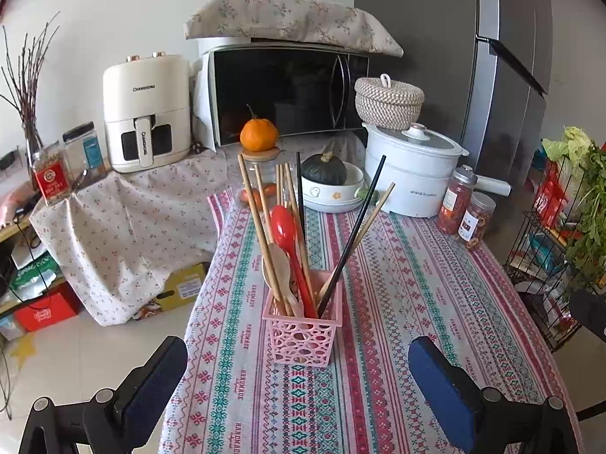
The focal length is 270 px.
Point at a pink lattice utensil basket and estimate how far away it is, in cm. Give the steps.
Position in the image: (304, 335)
Edge pixels: (267, 323), (342, 323)
Size in pixels = 342 - 267 = 75 px
Physical size ≈ 7.6 cm
Distance = focal length × physical size / size in pixels = 270 × 7.6 / 75 = 27.4 cm
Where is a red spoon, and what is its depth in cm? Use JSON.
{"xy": [285, 230], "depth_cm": 27.9}
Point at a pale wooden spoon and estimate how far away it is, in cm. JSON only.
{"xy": [277, 265], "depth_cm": 27.9}
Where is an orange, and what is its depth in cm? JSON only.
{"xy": [259, 135], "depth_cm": 49.9}
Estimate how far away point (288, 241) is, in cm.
28.3
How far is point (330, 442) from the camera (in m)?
0.24
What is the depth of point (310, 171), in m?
0.55
